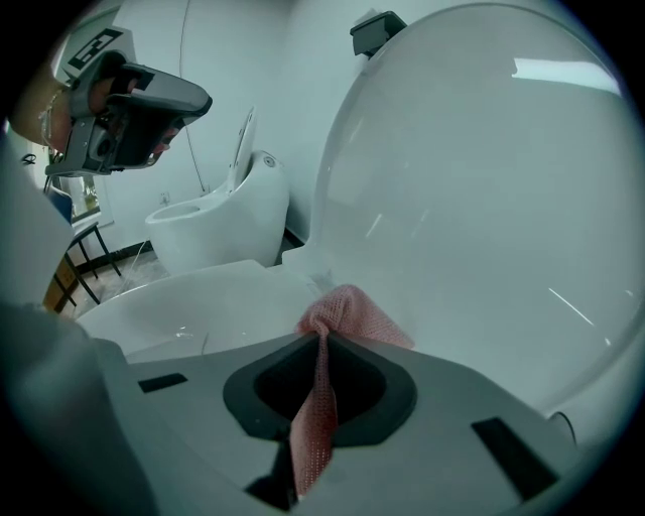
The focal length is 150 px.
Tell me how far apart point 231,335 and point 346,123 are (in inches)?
11.39

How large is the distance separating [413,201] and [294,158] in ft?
3.04

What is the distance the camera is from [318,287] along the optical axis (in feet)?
0.59

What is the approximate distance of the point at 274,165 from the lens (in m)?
0.55

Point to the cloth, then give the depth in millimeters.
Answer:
(342, 313), 111 millimeters

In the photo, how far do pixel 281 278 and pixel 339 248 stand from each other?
8.5cm

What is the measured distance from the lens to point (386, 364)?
60 mm

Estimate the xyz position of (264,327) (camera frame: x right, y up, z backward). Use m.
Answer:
(-0.059, -0.069, -0.139)

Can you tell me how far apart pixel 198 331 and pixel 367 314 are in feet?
0.56

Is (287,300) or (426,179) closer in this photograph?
(426,179)

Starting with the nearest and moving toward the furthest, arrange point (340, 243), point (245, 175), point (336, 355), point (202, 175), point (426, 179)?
point (336, 355) < point (426, 179) < point (340, 243) < point (245, 175) < point (202, 175)

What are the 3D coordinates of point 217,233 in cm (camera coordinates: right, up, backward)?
(-40.6, 9.6, -50.7)

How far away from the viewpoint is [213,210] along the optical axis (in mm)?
457

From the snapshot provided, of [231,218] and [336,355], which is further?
[231,218]

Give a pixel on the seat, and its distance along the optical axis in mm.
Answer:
[191,303], 133 mm

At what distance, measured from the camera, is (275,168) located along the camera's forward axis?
55.2cm

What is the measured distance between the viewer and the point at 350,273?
0.19m

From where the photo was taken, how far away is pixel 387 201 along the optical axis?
14.6cm

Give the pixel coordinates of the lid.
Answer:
[474, 203]

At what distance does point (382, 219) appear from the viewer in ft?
0.51
